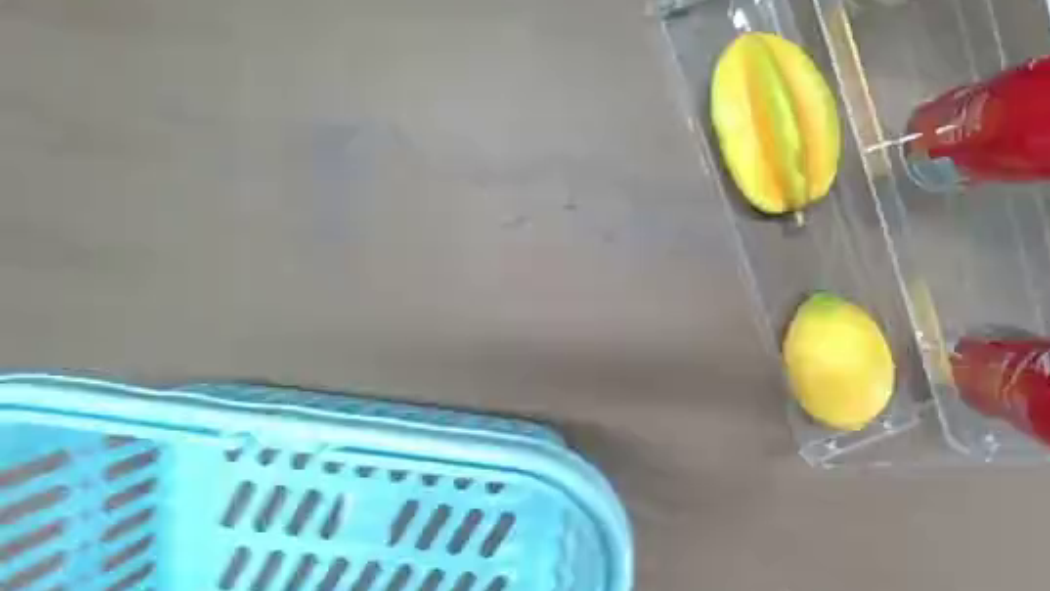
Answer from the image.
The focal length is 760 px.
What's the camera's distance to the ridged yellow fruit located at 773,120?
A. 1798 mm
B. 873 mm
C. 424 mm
C.
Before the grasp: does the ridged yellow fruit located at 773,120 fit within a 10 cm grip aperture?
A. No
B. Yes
B.
